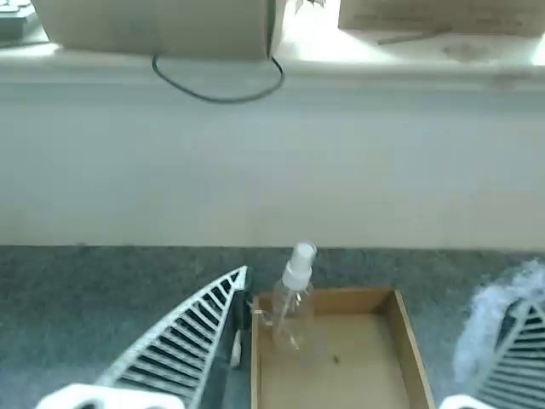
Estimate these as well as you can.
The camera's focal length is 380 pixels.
### Point (54,314) — depth (millimeters)? A rough figure will do.
437 millimeters

### Which of point (138,279) and point (111,141) is at the greater distance from the camera?
point (138,279)

### how far away is point (381,288) from the camera in this shot
Use millimeters. A rough figure will do.
410 millimeters

### In this picture, how far from the camera is point (154,150) (millimeters)? A rough figure will do.
403 millimeters

### What's the distance to point (109,180) from the camera position (millimeters)? A rough figure will do.
433 millimeters

### If I'm looking through this camera, how far away is point (61,251) (millimeters)? A rough figure will do.
507 millimeters

